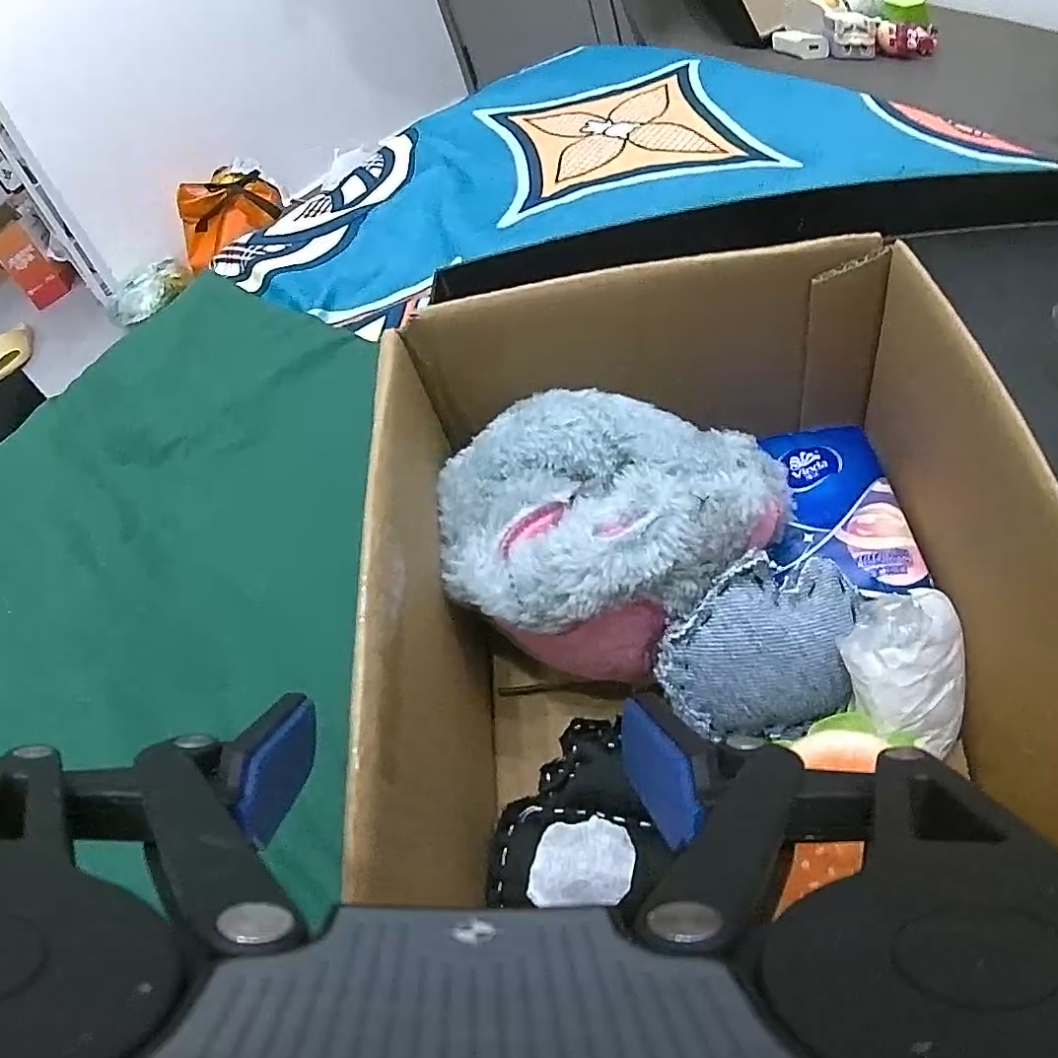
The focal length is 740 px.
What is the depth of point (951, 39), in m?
0.531
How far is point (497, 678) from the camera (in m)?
0.237
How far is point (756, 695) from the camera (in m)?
0.177
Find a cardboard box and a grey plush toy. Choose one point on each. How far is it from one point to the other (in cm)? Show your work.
Cardboard box: pixel (18, 241), depth: about 160.2 cm
Grey plush toy: pixel (588, 517), depth: about 18.7 cm
Gap in the image plane: about 147.3 cm
Depth gap = 160.2 - 18.7 = 141.5 cm
Straight-line distance = sqrt(gap in the image plane^2 + depth gap^2) = sqrt(147.3^2 + 141.5^2) = 204.3 cm
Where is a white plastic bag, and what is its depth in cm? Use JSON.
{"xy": [900, 650], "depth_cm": 15.7}
